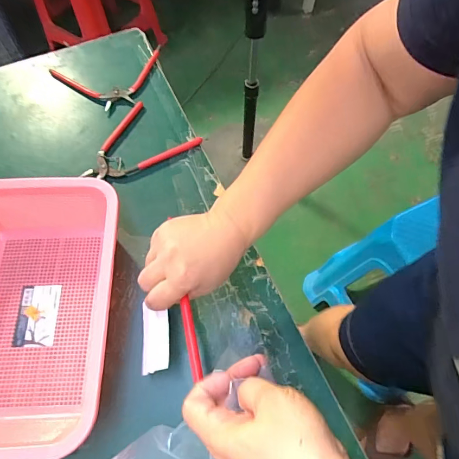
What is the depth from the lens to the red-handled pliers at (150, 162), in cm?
50.1
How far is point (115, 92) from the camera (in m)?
0.551
